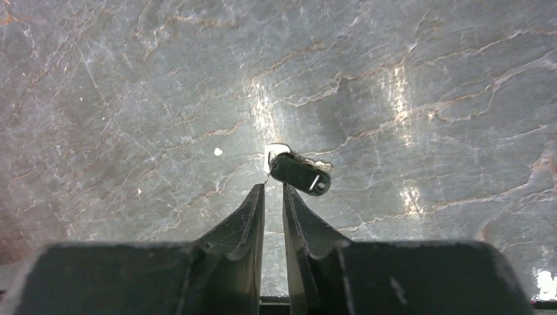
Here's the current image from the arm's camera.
Sighting down the gripper, is the small dark key within 1.3 inches of that line? Yes or no?
No.
how far till the fingertips are even with the small dark key
1.9 inches.
